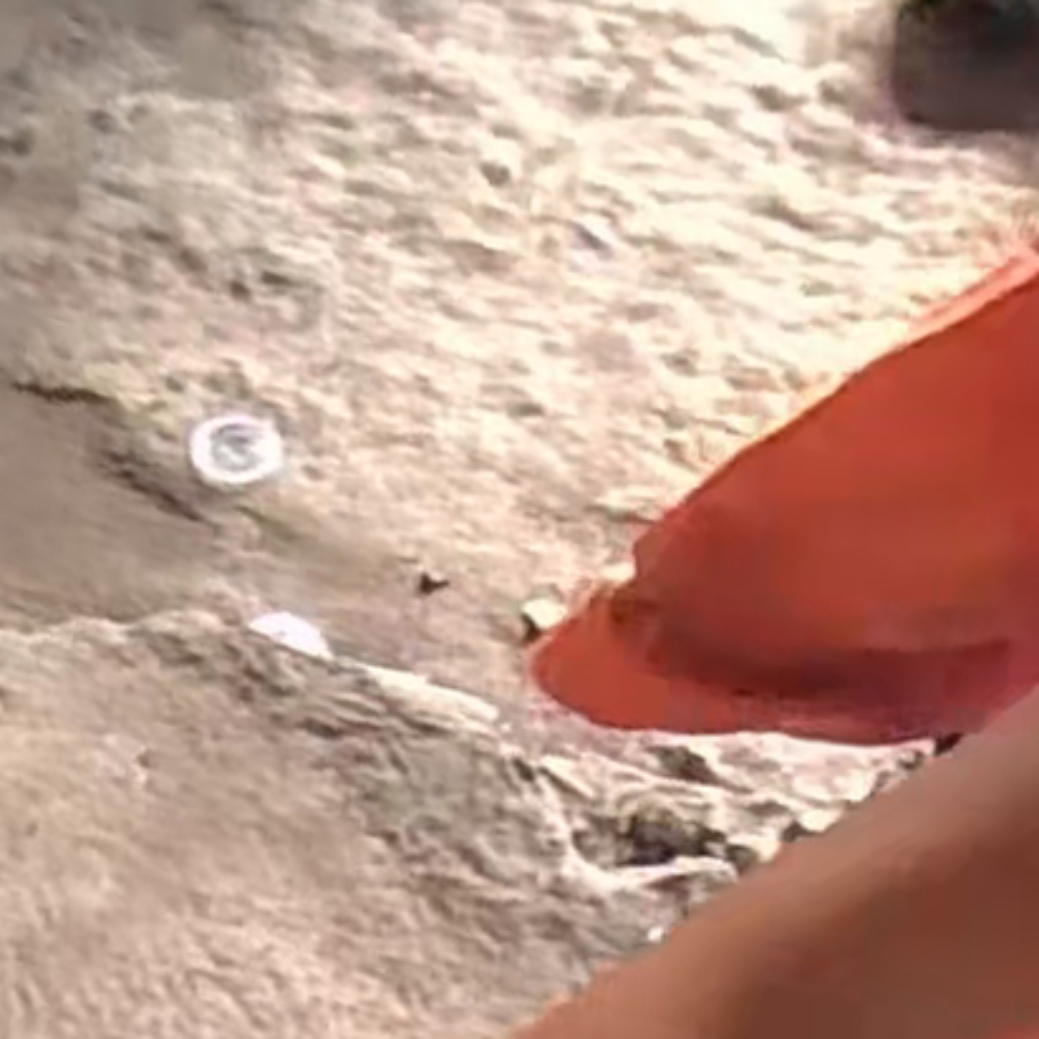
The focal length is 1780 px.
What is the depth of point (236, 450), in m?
1.628
